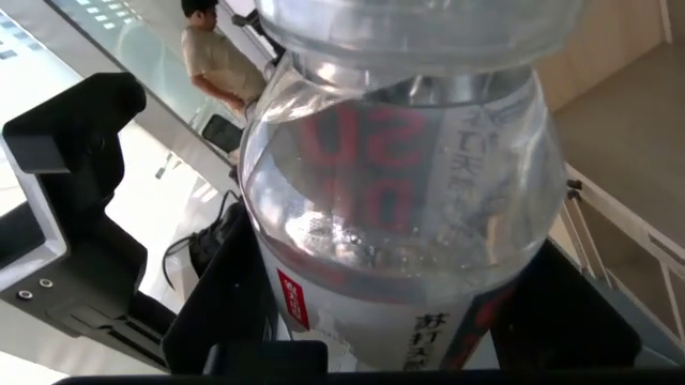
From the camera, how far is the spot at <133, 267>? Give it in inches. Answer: That's 9.9 in.
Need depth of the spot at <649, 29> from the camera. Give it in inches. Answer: It's 27.9 in away.
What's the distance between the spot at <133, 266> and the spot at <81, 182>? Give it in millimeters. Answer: That's roughly 81 mm.
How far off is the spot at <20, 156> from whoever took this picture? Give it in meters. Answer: 0.162 m, roughly.
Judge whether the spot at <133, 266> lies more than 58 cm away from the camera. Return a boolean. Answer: false
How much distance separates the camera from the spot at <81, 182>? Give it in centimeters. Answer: Around 19.7 cm.
